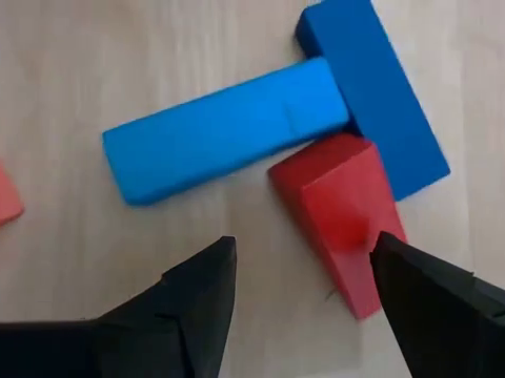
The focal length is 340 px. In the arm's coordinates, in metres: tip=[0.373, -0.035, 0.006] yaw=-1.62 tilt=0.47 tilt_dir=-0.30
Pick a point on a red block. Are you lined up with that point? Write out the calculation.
Red block: pixel (339, 222)
Going straight down, the gripper lands at: (295, 246)
Error right in the image ≈ 0.010 m
Error up in the image ≈ 0.008 m
Image right, in the arm's axes = (cos(yaw), sin(yaw)) = (cos(-1.62), sin(-1.62)) = (-0.049, -0.999)
Image up, in the arm's axes = (-sin(yaw), cos(yaw)) = (0.999, -0.049)
Move = error right * image right + error up * image up = 0.010 * (-0.049, -0.999) + 0.008 * (0.999, -0.049) = (0.008, -0.010) m
New position = tip + move = (0.373, -0.035) + (0.008, -0.010) = (0.381, -0.045) m
Distance to move = sqrt(0.008^2 + (-0.010)^2) = 0.013 m
Lined up (within 0.02 m)? 0.013 < 0.02, so yes
